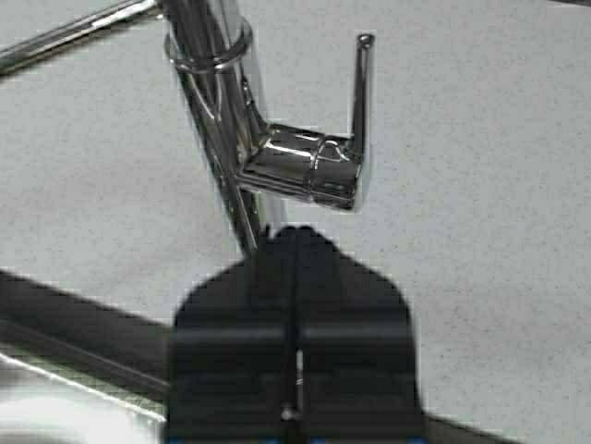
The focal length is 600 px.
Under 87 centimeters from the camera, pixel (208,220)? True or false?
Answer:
True
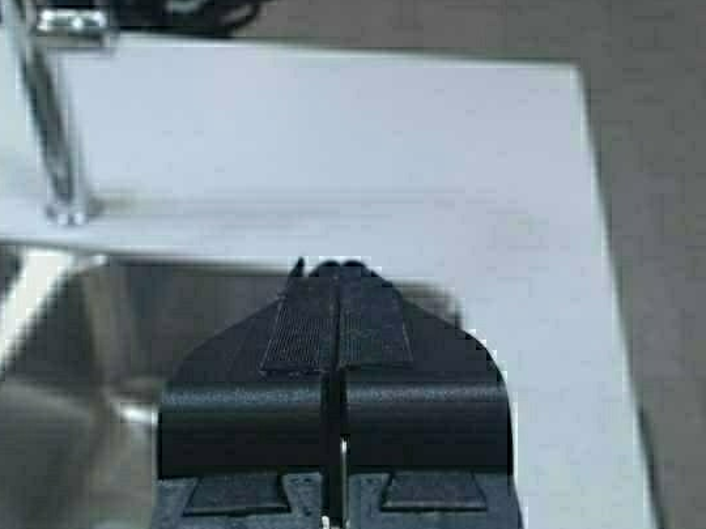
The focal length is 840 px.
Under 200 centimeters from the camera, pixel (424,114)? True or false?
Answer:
True
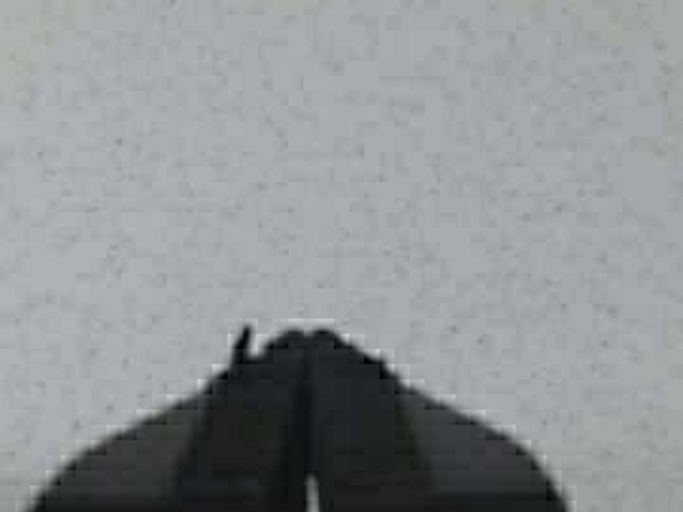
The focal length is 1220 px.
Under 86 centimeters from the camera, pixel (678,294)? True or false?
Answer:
True
